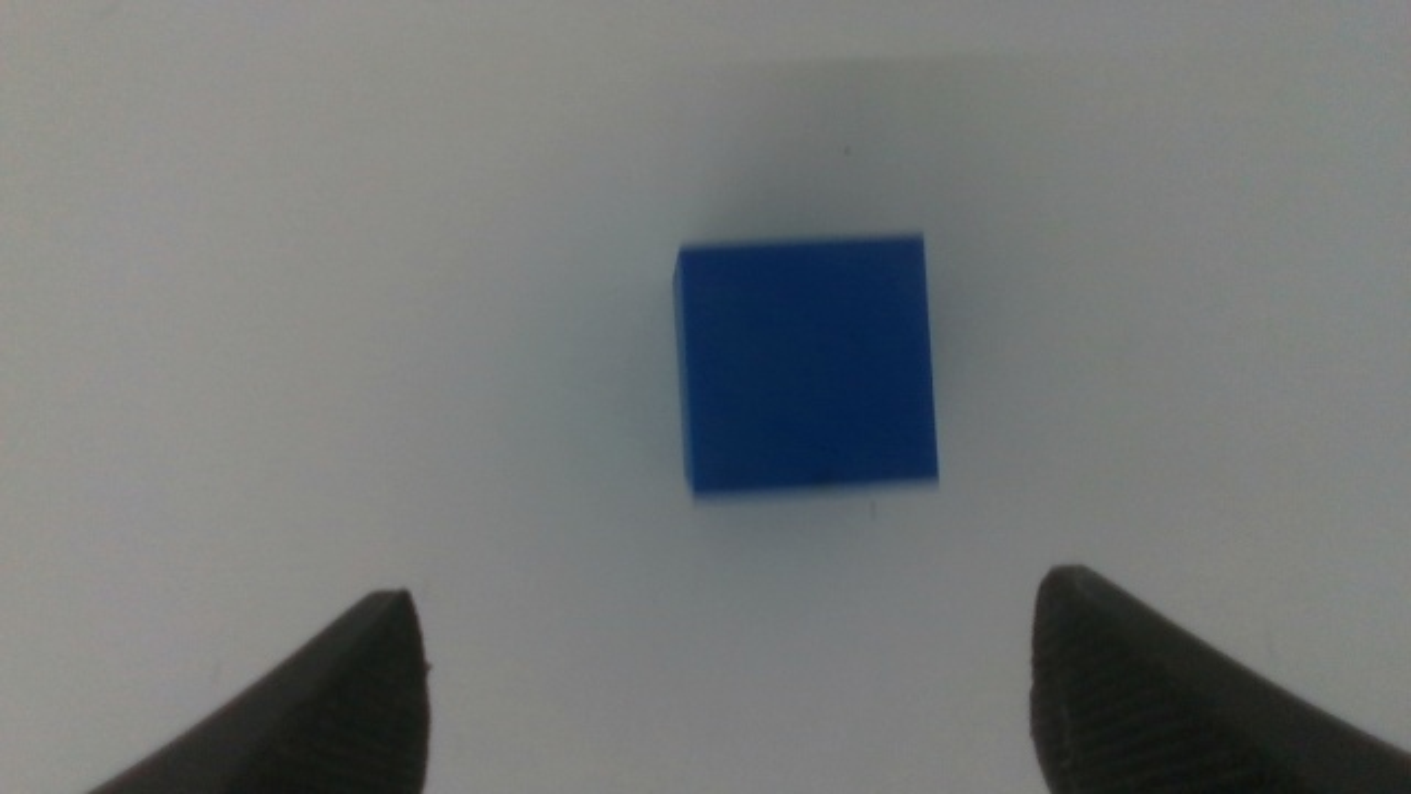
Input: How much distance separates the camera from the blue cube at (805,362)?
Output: 20.1 centimeters
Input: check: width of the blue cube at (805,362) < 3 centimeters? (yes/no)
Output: no
